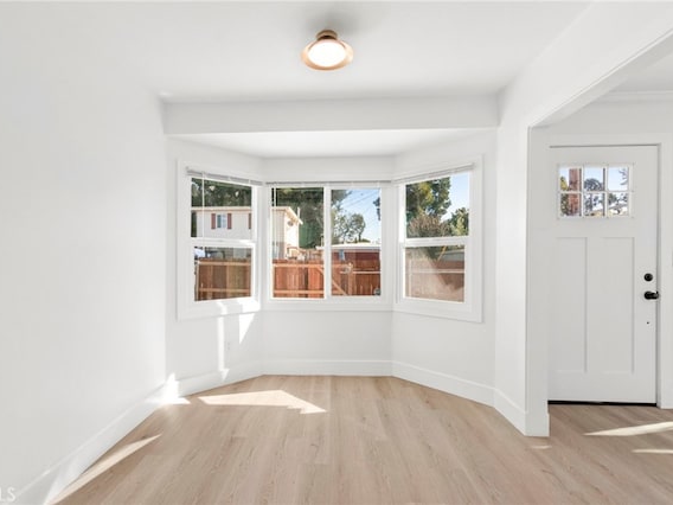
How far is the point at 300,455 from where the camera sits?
213 cm

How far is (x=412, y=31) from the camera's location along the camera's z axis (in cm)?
203

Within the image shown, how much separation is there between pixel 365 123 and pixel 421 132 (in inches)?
18.5

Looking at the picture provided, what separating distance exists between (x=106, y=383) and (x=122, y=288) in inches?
23.6

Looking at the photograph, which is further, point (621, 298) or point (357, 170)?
point (357, 170)

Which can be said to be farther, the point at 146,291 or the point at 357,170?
the point at 357,170

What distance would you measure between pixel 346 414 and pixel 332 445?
459 millimetres

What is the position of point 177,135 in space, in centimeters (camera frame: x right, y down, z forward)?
(-135, -98, 293)

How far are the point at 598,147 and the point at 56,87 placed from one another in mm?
3756

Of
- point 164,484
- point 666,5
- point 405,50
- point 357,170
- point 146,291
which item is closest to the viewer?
point 666,5

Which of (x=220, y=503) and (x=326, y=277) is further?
(x=326, y=277)

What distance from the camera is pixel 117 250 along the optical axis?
7.47 feet

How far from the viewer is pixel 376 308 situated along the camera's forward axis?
12.0 ft

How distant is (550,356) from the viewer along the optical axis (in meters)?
2.95

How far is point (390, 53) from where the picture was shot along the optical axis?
2250 mm

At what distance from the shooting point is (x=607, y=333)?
9.61 feet

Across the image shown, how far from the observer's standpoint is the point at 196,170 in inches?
124

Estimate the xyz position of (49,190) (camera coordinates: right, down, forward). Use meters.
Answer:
(-1.44, -0.31, 1.72)

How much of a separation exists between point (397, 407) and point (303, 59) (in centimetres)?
259

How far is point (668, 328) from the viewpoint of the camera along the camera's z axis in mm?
2890

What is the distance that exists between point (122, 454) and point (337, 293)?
7.27ft

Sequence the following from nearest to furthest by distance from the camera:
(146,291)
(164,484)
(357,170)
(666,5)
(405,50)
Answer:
1. (666,5)
2. (164,484)
3. (405,50)
4. (146,291)
5. (357,170)

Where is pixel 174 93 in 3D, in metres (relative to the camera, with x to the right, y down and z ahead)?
(-1.28, -1.26, 2.74)
